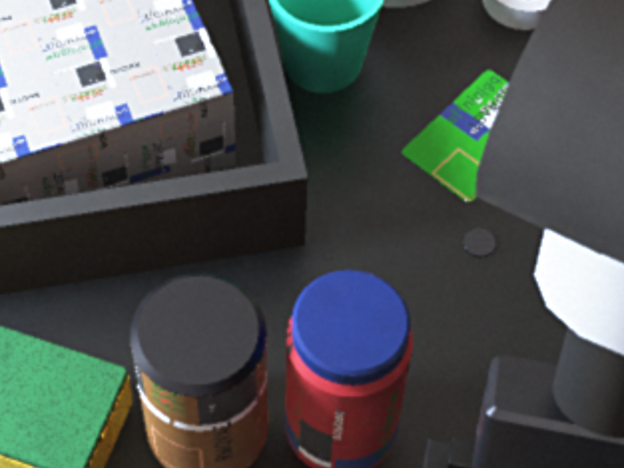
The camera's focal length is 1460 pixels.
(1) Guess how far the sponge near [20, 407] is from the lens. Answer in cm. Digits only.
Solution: 76.6
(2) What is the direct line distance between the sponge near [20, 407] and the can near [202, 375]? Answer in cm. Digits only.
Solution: 13.1
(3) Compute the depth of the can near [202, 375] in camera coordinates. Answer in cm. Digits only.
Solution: 68.8
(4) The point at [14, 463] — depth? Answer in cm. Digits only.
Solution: 76.0
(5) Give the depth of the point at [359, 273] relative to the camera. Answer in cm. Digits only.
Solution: 70.8
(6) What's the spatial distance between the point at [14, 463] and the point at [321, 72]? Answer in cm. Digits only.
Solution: 30.5
